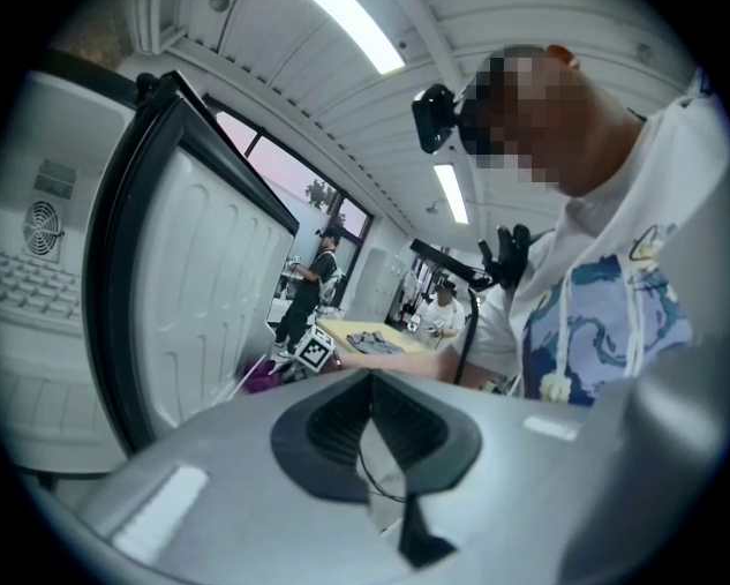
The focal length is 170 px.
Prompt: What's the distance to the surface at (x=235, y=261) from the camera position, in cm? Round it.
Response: 23 centimetres.

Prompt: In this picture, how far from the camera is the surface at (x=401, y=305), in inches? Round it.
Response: 165 inches.

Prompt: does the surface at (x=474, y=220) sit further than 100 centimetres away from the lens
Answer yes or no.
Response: Yes.

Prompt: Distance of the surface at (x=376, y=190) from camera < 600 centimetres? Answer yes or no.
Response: Yes.

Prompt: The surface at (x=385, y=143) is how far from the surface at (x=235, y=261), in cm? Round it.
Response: 216 centimetres.

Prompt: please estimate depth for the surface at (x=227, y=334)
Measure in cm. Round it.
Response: 27 centimetres.

